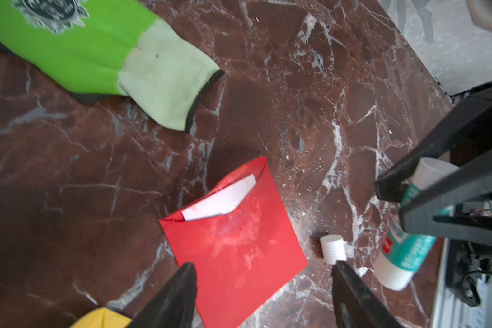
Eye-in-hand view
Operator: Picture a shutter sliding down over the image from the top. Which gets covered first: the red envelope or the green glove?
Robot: The green glove.
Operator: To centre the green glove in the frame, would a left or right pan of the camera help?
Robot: Left.
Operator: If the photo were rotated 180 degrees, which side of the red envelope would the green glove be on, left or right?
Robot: Right.
